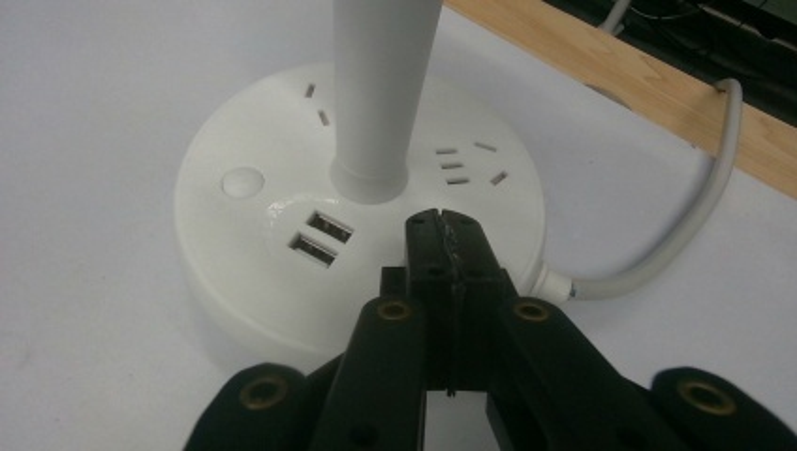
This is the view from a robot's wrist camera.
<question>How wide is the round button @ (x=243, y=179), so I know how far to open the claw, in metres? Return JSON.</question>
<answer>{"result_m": 0.012}</answer>
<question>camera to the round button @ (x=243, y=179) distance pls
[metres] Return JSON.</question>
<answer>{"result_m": 0.123}</answer>
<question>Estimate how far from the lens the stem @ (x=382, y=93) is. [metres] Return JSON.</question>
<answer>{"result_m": 0.093}</answer>
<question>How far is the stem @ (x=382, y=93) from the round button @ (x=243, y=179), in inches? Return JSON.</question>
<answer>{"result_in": 2.2}</answer>
